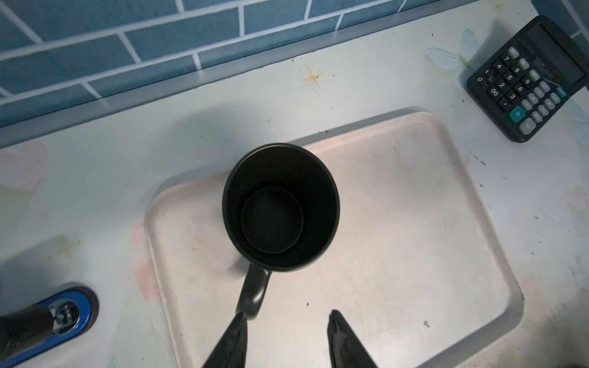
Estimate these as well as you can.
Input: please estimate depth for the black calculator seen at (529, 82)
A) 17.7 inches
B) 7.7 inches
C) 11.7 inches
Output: C
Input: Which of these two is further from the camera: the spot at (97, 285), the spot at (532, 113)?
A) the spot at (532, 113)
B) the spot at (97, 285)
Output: A
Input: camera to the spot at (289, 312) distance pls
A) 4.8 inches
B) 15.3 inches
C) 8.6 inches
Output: C
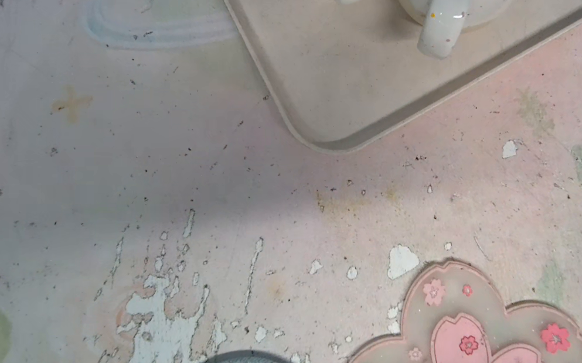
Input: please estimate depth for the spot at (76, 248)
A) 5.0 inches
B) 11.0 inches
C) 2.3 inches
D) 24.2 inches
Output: B
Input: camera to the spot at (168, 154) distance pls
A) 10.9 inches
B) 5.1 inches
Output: A
